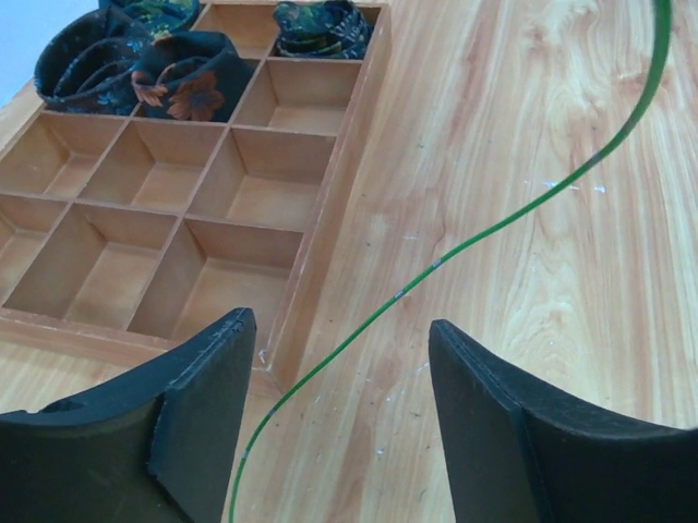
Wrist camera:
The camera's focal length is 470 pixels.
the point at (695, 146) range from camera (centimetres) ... 35.0
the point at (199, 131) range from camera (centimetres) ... 35.2
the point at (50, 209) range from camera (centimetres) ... 33.0
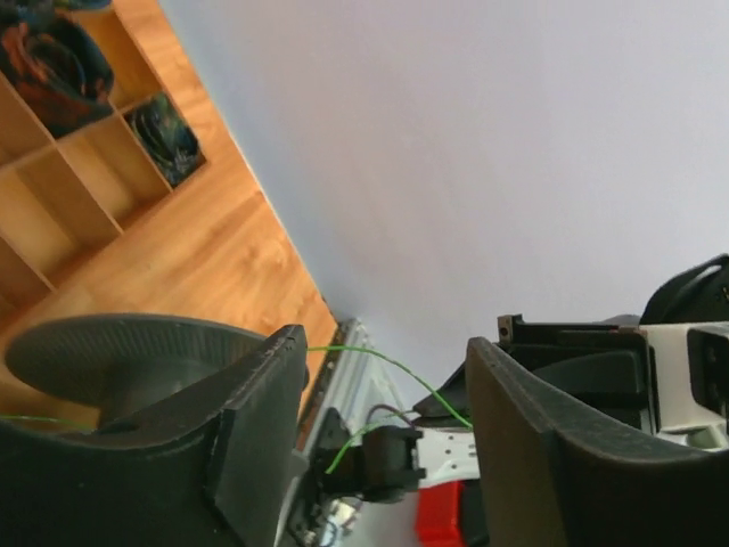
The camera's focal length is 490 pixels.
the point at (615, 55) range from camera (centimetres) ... 62.8
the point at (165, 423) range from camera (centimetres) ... 7.6
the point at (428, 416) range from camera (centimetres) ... 27.0
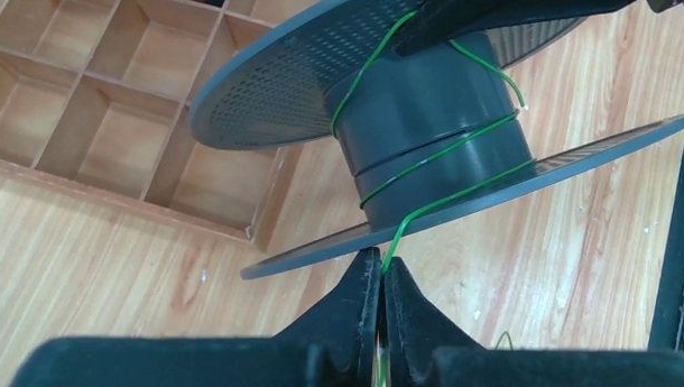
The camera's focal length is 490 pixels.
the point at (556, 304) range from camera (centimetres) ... 37.5
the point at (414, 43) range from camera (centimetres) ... 16.4
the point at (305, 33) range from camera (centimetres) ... 14.2
